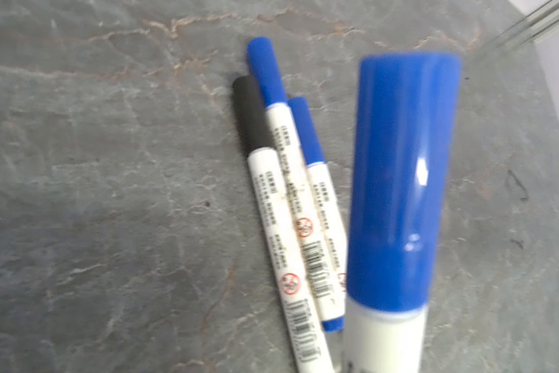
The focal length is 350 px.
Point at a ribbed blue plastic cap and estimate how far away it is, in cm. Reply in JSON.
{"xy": [298, 104], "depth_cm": 18.0}
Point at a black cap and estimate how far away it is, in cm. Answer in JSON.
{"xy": [246, 98], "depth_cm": 16.2}
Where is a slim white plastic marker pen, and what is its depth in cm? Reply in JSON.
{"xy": [308, 342], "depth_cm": 14.6}
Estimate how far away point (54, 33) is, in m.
0.128
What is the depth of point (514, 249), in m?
0.317
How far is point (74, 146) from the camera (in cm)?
12.3
